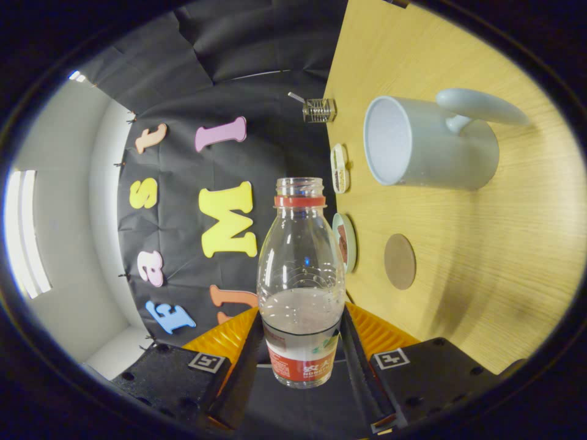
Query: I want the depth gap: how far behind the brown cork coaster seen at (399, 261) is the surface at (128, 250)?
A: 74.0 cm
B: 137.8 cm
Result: A
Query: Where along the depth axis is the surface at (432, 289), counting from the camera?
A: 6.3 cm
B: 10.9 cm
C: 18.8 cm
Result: C
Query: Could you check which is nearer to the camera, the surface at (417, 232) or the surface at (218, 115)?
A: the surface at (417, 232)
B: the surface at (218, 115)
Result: A
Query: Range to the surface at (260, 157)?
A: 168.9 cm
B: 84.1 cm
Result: B
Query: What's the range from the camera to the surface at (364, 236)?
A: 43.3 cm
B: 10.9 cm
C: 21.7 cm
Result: A
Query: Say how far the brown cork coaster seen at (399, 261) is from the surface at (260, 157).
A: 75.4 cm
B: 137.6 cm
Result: A
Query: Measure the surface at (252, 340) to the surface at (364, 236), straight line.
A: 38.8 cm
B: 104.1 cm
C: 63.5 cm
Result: A
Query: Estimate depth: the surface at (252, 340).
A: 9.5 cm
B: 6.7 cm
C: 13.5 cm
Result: A
